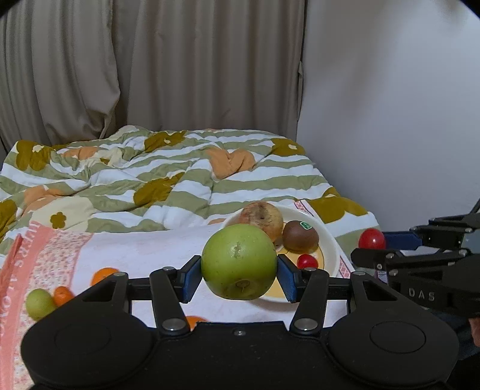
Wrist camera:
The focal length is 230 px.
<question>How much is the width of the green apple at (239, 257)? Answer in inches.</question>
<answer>~1.9in</answer>
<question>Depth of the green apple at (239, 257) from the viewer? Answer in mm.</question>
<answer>~127mm</answer>
